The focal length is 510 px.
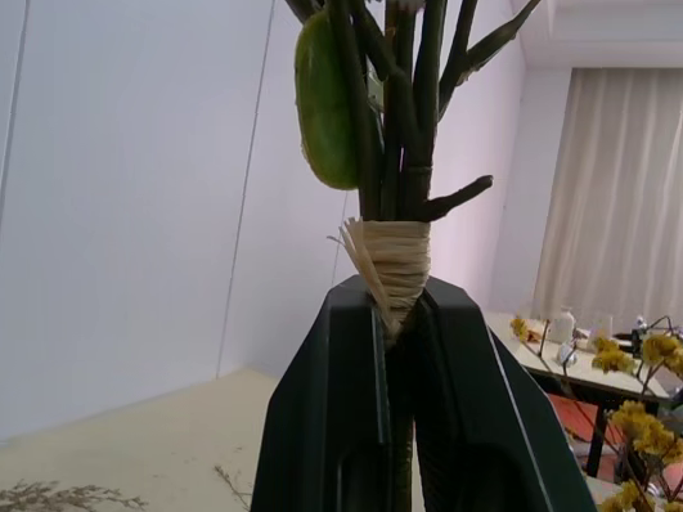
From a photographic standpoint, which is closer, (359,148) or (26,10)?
(359,148)

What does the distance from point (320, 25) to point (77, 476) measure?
0.534 m

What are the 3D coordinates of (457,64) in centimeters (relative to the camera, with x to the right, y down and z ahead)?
(2.2, -3.6, 9.5)

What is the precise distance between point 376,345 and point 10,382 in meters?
0.596

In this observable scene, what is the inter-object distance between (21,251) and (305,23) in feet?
1.775

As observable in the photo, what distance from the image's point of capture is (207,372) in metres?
0.821

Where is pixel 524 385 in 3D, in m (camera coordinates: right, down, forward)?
(0.024, 0.017, 0.065)

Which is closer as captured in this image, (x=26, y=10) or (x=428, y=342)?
(x=428, y=342)

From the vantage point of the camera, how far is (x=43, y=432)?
0.568 metres

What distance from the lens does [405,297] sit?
8.2 cm

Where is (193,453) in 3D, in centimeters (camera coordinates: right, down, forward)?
(-16.8, 22.5, 57.9)

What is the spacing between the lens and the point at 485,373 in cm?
6.5

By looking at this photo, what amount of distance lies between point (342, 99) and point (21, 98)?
21.17 inches

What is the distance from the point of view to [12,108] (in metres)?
0.500

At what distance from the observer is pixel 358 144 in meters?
0.087

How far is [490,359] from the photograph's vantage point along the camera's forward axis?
67mm

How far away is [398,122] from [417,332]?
0.035m

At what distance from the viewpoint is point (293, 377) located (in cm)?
6.7

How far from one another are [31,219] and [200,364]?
358 mm

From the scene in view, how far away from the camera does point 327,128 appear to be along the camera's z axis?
0.089 metres
